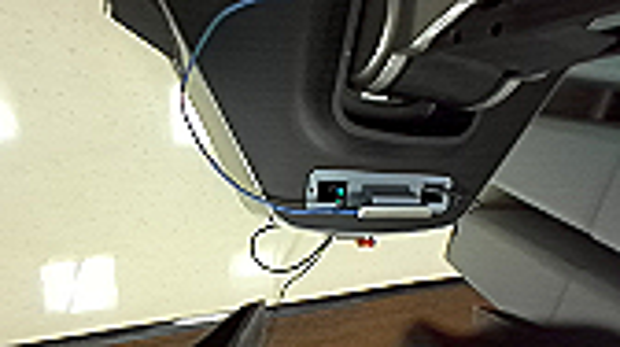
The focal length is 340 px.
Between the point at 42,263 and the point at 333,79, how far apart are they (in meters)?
0.699

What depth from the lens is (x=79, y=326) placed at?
730 millimetres

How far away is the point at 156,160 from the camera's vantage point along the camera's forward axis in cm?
67.3

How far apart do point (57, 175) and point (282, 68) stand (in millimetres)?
531

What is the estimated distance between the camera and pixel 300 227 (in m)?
0.405

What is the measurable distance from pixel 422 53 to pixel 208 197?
1.842 feet

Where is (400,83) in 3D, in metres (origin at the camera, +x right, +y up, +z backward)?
(0.091, 0.091, -0.334)

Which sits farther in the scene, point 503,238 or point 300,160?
point 503,238

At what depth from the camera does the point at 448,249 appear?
41.15 inches

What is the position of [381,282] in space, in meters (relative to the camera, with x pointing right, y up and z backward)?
(0.214, -0.322, -0.992)

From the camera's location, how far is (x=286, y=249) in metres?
0.830

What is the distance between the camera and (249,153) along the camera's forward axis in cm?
36.3

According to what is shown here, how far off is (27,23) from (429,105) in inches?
25.11

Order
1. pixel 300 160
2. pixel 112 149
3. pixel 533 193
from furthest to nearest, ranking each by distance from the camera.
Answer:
pixel 533 193 → pixel 112 149 → pixel 300 160

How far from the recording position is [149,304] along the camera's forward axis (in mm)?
769

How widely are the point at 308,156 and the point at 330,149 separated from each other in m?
0.028

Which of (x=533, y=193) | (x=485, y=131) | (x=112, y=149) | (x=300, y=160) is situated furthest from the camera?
(x=533, y=193)

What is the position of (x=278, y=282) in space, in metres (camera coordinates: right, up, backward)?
(-0.080, -0.280, -0.862)

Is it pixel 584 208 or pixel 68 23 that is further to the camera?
pixel 584 208

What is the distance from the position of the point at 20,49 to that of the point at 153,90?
0.657 feet

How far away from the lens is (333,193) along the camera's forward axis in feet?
1.351

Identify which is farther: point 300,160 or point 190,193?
point 190,193

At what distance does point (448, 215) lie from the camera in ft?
1.610
